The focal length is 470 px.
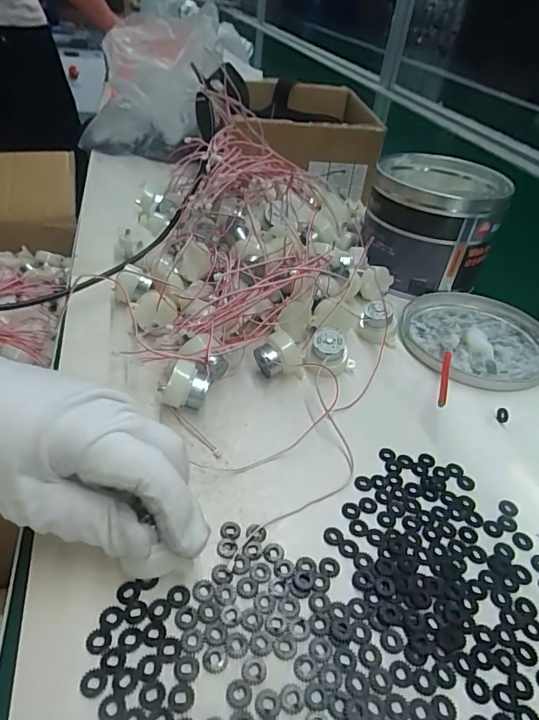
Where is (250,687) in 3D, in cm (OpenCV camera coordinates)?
(-0.8, 13.8, 18.9)

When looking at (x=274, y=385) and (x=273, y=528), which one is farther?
(x=274, y=385)

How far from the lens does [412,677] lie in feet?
0.647

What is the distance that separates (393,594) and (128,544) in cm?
13.0

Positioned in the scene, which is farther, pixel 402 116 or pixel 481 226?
pixel 402 116

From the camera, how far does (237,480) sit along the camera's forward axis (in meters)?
0.274

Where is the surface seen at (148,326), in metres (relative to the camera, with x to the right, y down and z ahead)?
(-0.095, -0.026, 0.368)

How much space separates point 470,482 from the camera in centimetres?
28.7

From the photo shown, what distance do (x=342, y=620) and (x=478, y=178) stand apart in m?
0.446

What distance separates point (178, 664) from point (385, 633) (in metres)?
0.095

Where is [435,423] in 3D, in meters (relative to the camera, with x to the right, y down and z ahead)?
(0.118, 0.046, 0.328)

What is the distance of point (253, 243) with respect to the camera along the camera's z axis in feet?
1.355

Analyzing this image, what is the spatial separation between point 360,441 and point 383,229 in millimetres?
230

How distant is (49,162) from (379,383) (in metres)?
0.615

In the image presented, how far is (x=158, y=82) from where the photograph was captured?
0.660m

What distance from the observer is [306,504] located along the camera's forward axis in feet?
0.861

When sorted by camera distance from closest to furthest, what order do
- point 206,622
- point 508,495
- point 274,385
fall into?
1. point 206,622
2. point 508,495
3. point 274,385

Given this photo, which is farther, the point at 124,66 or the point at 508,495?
the point at 124,66

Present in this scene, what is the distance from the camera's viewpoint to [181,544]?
205 millimetres

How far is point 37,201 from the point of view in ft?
2.176

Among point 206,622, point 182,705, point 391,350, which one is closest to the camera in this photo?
point 182,705

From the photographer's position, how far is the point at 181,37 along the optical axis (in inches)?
27.46

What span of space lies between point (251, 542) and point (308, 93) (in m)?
0.656
